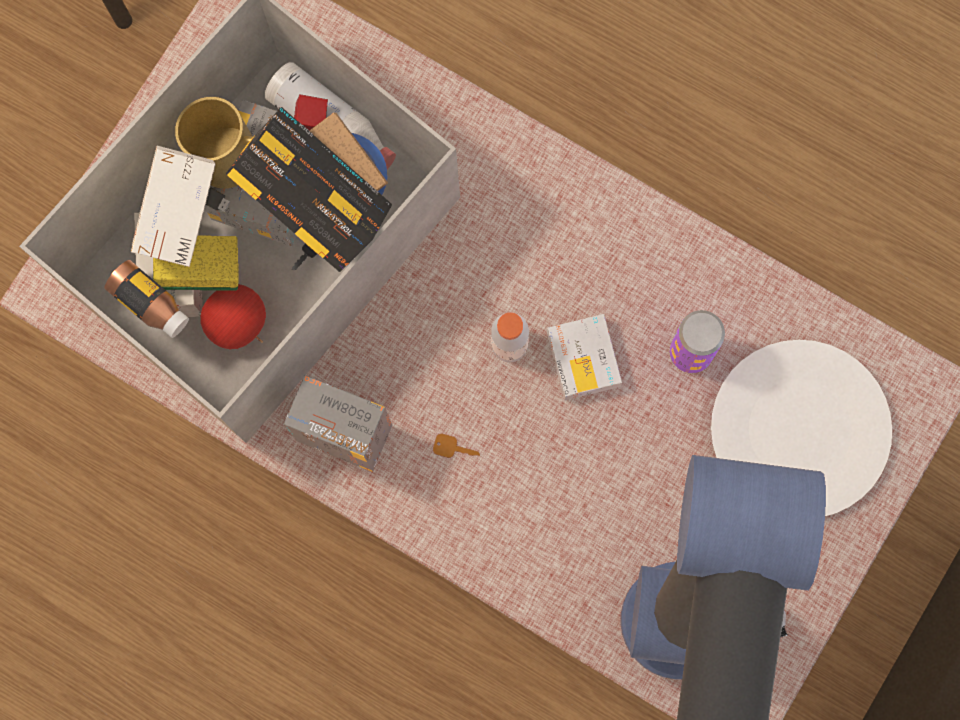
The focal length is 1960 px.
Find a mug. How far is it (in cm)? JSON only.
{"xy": [213, 135], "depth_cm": 235.4}
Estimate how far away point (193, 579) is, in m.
2.981
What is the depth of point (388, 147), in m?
2.428
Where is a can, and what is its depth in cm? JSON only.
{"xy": [697, 341], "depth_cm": 224.9}
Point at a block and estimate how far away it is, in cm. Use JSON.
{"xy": [310, 110], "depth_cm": 227.1}
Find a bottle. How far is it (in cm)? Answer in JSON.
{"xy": [146, 299], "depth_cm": 225.6}
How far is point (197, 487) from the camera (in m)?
3.005
